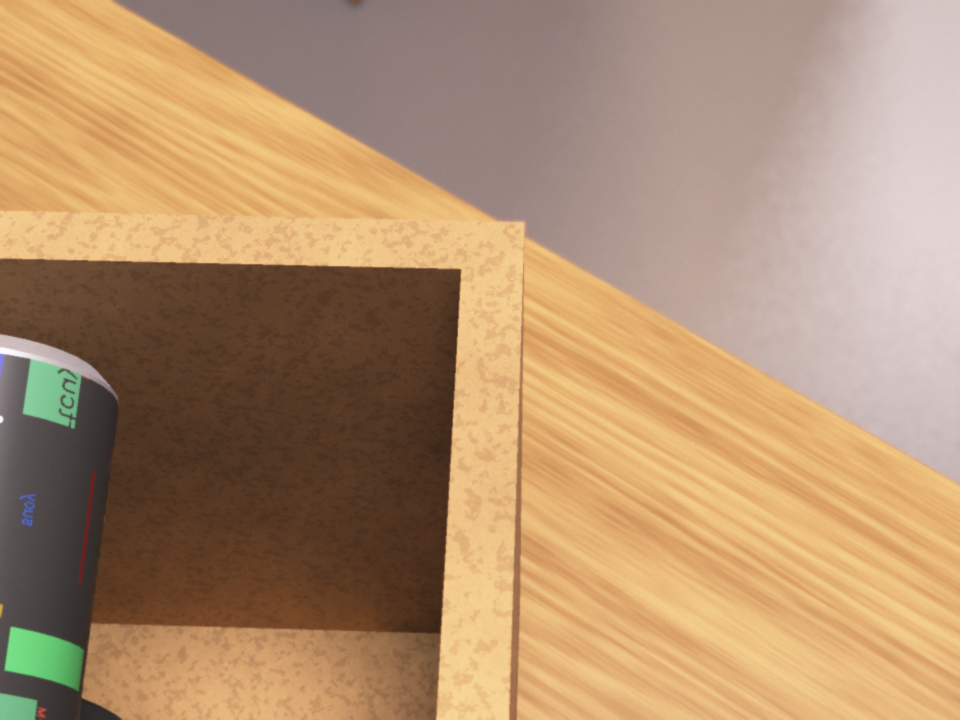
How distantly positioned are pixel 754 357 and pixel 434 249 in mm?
998

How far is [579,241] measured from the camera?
1426mm

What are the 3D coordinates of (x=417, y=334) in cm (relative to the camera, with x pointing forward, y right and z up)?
(40.4, -1.3, 0.5)

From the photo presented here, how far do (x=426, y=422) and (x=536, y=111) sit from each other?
42.99 inches

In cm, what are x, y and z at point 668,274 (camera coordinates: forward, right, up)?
(140.7, 14.2, 6.4)

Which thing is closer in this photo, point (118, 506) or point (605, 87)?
point (118, 506)

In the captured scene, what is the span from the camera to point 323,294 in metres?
0.393

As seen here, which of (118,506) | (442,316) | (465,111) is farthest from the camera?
(465,111)

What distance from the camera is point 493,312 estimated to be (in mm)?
378

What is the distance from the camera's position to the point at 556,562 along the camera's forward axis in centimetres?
53.7

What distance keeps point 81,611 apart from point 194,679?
16.1cm

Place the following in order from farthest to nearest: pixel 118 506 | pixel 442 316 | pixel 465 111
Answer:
pixel 465 111 → pixel 118 506 → pixel 442 316

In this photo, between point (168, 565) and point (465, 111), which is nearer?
point (168, 565)

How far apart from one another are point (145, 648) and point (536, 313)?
0.527 ft

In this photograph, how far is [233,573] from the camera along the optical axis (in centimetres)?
49.7

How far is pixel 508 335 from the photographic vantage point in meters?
0.375

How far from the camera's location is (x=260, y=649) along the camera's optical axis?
520 mm

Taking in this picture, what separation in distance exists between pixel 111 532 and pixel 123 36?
240mm

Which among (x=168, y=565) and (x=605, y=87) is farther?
(x=605, y=87)

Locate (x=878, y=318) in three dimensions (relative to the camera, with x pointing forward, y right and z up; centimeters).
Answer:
(138.1, 29.4, 3.1)

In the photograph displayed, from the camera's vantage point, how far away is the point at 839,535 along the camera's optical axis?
1.776ft

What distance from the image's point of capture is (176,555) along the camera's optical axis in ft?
1.608

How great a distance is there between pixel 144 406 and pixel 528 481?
0.154m
